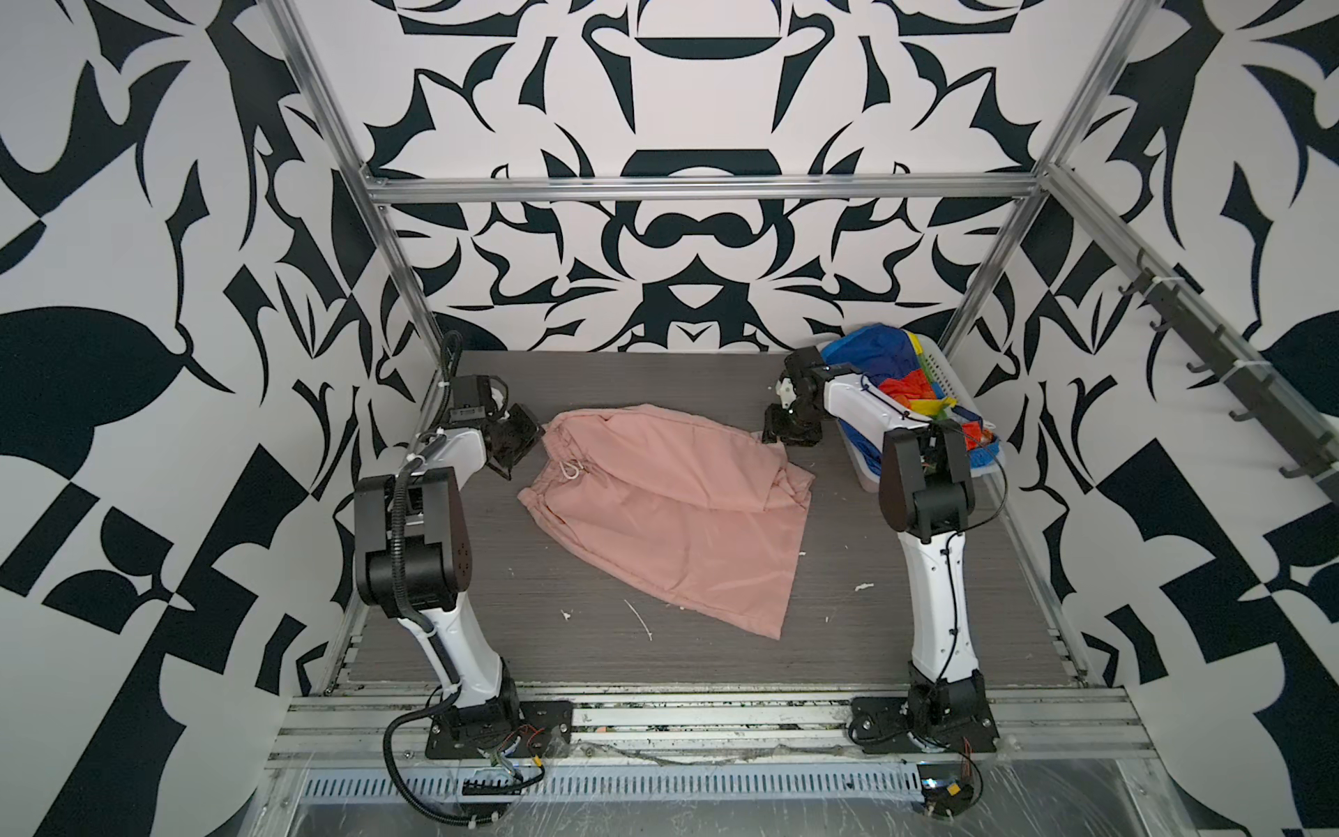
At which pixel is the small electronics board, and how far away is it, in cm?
(948, 791), 71.5 cm
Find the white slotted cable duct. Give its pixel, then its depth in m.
(836, 782), 0.717 m
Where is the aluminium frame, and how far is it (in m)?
(794, 730), 0.765 m
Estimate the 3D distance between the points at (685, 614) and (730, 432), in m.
0.357
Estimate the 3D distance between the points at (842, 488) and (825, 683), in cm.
34.8
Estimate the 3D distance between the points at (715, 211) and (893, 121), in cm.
33.4
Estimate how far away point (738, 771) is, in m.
0.727
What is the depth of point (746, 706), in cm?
78.7
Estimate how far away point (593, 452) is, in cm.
98.4
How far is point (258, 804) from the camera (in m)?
0.709
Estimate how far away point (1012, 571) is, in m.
0.934
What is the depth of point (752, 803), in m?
0.702
